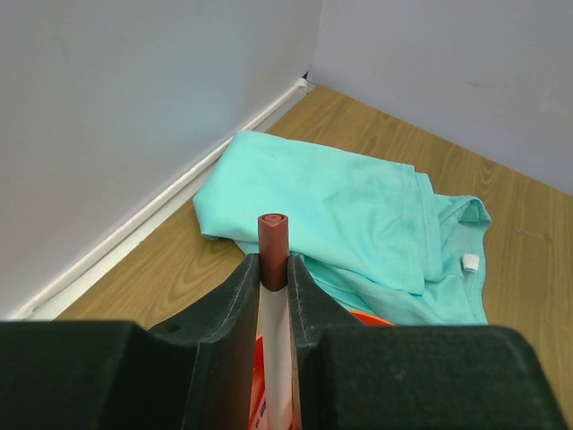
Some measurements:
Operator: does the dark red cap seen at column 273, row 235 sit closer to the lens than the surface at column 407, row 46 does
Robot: Yes.
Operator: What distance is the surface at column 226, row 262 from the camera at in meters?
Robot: The distance from the camera to the surface at column 226, row 262 is 0.340 m.
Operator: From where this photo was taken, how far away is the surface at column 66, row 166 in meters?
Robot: In this image, the depth of the surface at column 66, row 166 is roughly 0.271 m.
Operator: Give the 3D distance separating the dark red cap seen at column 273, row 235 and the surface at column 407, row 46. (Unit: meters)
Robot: Going straight from the dark red cap seen at column 273, row 235 to the surface at column 407, row 46 covers 0.504 m.
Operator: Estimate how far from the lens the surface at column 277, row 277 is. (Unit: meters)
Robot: The surface at column 277, row 277 lies at roughly 0.144 m from the camera.
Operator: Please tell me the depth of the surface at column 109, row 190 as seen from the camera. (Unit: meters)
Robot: In this image, the depth of the surface at column 109, row 190 is roughly 0.324 m.
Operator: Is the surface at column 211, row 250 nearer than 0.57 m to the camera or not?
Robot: Yes.
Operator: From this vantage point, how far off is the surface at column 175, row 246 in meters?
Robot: The distance between the camera and the surface at column 175, row 246 comes out to 0.343 m.
